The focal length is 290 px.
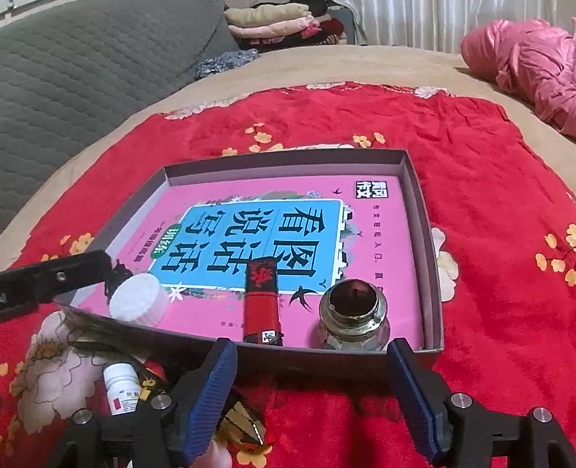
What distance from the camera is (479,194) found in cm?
25.6

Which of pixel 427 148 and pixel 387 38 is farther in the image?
pixel 387 38

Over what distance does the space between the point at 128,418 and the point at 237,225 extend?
215 mm

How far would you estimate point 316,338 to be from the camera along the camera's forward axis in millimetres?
168

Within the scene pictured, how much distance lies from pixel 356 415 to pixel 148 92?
3.952 feet

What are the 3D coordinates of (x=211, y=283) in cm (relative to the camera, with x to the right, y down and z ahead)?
(-6.0, 3.7, 21.9)

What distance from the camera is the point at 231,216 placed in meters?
0.285

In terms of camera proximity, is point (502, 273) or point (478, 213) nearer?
point (502, 273)

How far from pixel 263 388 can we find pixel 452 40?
9.485 ft

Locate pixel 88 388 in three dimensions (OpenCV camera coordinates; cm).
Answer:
(-16.3, 11.4, 16.7)

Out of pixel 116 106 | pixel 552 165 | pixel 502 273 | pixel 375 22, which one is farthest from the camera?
pixel 375 22

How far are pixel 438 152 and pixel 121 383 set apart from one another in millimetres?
402

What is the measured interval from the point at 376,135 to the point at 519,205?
0.207 m

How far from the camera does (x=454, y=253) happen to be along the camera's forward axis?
20.3cm

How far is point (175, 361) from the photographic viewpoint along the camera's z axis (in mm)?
158

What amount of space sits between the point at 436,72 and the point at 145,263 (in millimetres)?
968

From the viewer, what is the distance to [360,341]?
0.138 m

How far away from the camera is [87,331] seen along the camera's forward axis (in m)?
0.206

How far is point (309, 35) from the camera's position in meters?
1.509

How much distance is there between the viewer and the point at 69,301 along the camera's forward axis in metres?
0.213

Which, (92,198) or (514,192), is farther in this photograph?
(92,198)

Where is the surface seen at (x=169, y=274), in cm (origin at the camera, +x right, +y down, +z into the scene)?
(-10.3, 3.3, 23.7)

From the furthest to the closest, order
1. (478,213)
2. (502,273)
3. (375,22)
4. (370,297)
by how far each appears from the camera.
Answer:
(375,22)
(478,213)
(502,273)
(370,297)
